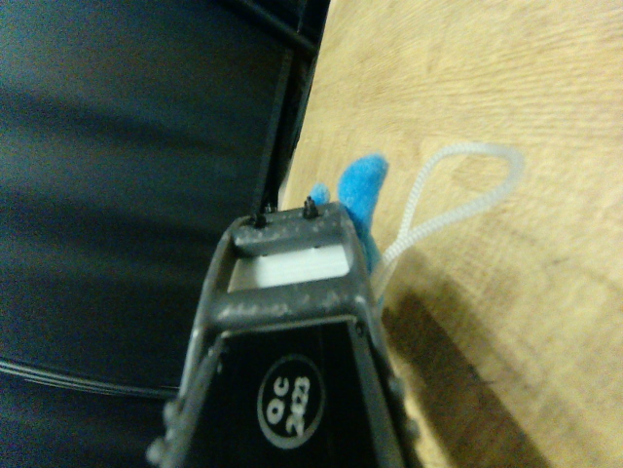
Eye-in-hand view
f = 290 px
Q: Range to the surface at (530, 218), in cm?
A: about 9.9cm
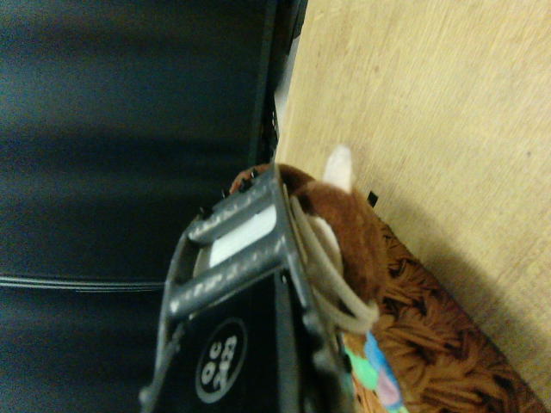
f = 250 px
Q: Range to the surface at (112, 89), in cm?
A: about 43.9cm
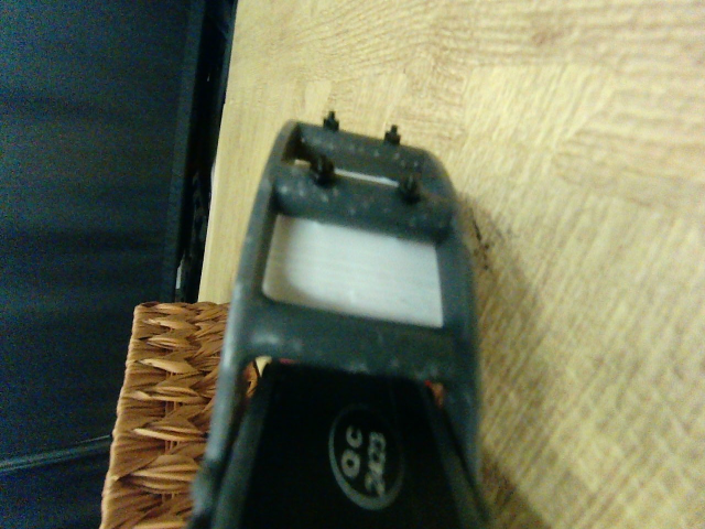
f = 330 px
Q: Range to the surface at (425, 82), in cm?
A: about 9.8cm
